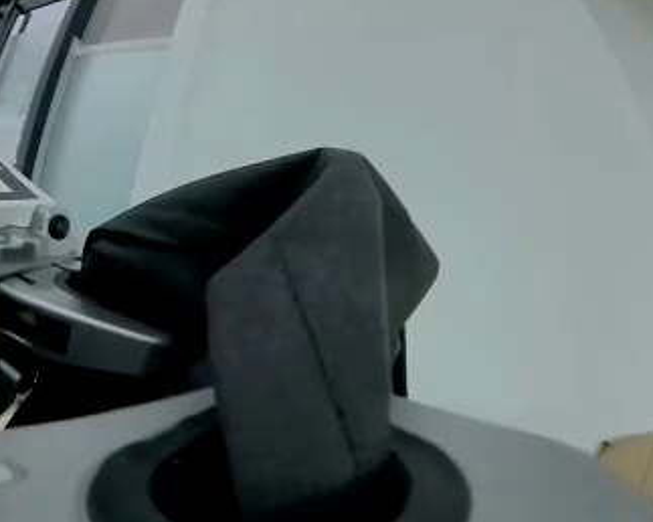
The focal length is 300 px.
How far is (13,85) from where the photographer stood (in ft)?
3.337

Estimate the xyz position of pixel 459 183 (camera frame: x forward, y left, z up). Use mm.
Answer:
(697, -320, 178)

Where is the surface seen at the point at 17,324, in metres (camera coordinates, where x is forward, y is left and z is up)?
(0.112, 0.160, -0.039)

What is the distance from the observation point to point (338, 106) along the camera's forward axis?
69.4 centimetres

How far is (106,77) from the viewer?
1033 mm

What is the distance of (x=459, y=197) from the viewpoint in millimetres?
698

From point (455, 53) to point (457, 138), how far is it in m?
0.243

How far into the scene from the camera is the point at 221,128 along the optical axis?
0.701 meters

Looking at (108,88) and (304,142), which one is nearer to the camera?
(304,142)

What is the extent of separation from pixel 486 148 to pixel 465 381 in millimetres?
557

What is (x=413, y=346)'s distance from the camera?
707 mm

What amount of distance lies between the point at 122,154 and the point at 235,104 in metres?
0.694

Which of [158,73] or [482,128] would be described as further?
[158,73]

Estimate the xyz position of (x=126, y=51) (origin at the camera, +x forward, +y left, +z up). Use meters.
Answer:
(1.026, 0.898, 0.963)

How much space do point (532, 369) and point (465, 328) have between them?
0.226 metres

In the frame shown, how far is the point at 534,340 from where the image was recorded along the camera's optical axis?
0.705 m

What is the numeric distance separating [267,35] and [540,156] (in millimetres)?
785

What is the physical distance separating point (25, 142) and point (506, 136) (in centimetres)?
187.9

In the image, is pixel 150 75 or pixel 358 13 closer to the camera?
pixel 358 13

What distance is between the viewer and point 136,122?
102.5 centimetres

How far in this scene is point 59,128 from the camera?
3.442 ft
